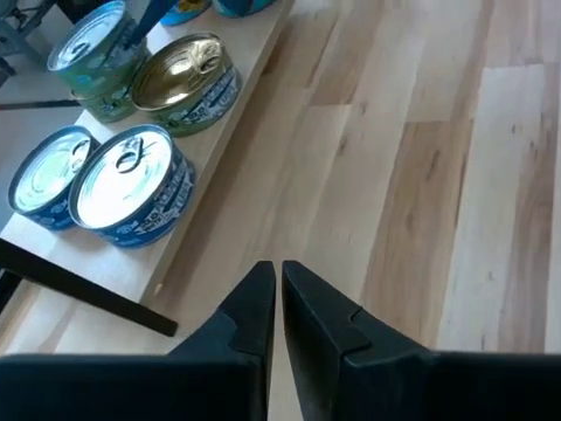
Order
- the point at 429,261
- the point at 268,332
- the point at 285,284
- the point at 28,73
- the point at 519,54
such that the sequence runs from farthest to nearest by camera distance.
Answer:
the point at 28,73 → the point at 519,54 → the point at 429,261 → the point at 285,284 → the point at 268,332

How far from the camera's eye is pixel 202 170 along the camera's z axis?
268mm

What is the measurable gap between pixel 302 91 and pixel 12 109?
3303 mm

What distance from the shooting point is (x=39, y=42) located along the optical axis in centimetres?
313.3

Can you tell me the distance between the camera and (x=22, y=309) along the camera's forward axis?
323mm

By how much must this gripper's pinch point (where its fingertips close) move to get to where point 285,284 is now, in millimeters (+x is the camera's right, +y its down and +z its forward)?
(1, -2, -16)

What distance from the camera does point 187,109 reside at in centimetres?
27.2

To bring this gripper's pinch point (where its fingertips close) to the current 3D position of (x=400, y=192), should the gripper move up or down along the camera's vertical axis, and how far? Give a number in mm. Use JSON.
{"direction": "up", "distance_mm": 32}

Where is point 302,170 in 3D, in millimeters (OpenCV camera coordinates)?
(16, -31, 293)

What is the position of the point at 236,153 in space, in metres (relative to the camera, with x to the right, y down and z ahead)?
(-0.039, -0.049, 0.330)

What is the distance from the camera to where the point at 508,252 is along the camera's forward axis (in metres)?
0.21

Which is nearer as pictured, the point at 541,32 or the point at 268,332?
the point at 268,332

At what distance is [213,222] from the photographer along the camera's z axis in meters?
0.30

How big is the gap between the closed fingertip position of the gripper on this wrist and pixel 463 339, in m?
0.13

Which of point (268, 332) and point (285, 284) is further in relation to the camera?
point (285, 284)

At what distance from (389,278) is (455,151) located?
9.7cm

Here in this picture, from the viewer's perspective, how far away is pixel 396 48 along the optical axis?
0.33 metres

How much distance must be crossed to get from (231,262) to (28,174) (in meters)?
0.19

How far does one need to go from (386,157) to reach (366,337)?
0.733 ft

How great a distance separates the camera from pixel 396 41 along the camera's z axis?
1.080ft

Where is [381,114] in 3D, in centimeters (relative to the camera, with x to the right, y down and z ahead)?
(7.5, -7.3, 29.4)

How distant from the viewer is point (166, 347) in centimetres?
25.3

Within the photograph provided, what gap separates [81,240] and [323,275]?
0.597 feet

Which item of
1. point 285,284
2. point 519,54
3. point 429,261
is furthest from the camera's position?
point 519,54

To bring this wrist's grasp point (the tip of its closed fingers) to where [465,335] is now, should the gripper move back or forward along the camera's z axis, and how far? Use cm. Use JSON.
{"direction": "forward", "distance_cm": 8.9}

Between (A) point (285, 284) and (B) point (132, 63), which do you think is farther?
(B) point (132, 63)
